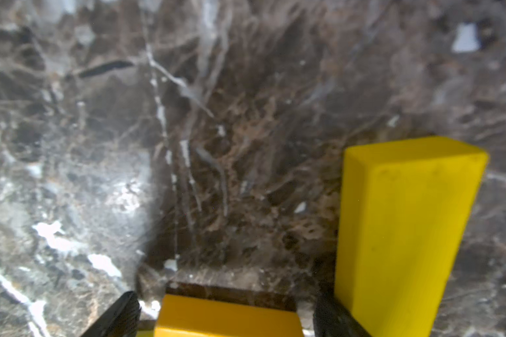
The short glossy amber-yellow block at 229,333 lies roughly 13 mm from the fingertips.
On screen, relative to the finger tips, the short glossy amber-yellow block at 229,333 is lower.
